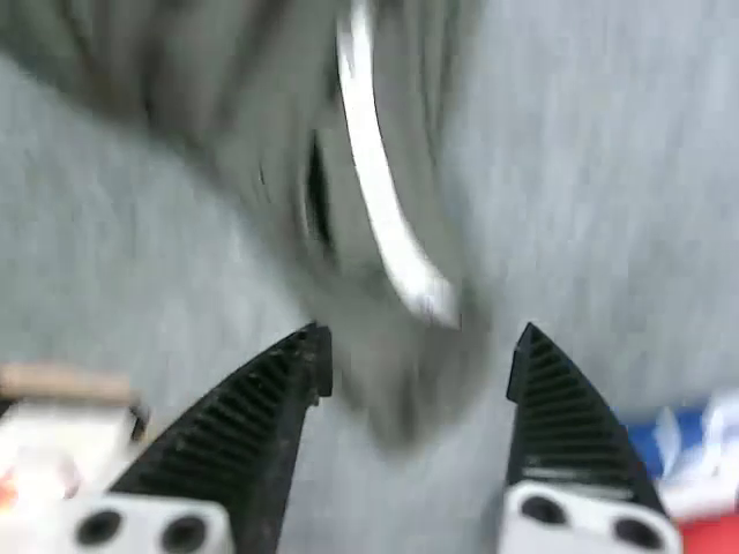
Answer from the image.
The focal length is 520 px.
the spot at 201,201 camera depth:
21.1cm.
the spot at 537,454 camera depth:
8.9cm.
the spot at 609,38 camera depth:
19.4cm.
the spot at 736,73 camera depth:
20.0cm.
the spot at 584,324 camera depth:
24.0cm.
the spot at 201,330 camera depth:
23.3cm.
